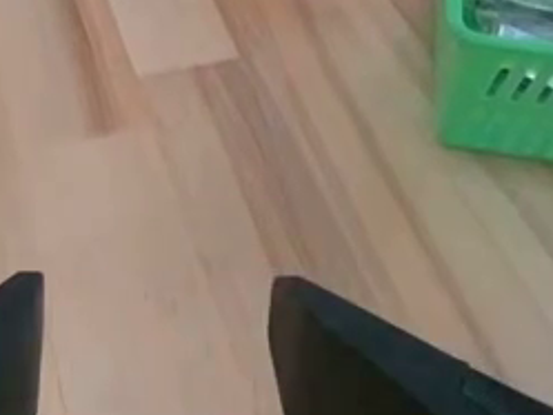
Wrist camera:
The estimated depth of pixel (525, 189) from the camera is 26 centimeters.
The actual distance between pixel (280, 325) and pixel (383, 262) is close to 13 centimeters.
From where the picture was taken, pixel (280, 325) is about 10 centimeters away.
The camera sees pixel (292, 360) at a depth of 10 centimeters.
